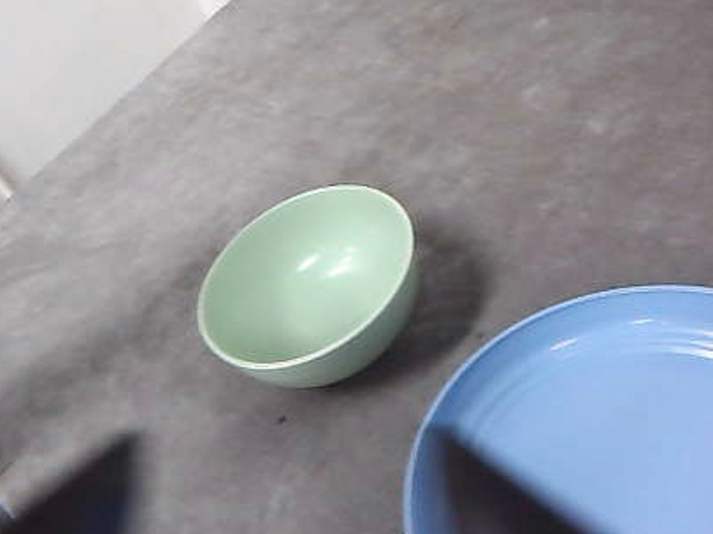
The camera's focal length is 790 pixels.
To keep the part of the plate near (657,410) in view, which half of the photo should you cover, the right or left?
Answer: left
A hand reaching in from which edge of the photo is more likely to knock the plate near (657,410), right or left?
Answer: right
